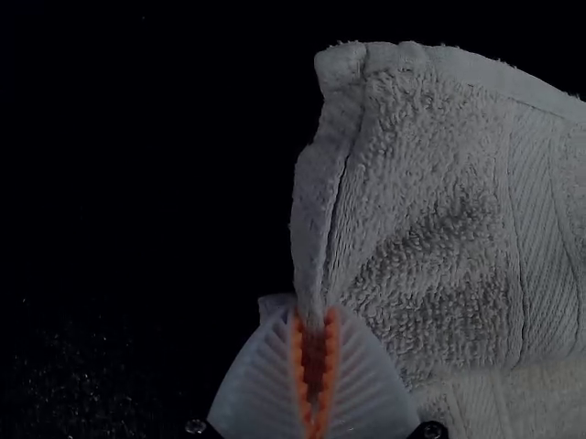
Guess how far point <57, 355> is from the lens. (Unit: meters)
About 0.160 meters.
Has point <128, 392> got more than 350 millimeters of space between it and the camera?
No.
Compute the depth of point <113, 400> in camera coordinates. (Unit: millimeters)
About 162 millimeters.
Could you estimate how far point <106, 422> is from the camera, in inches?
About 6.3 inches.
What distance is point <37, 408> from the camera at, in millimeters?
About 154 millimeters.
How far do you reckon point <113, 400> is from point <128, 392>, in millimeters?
About 7 millimeters.
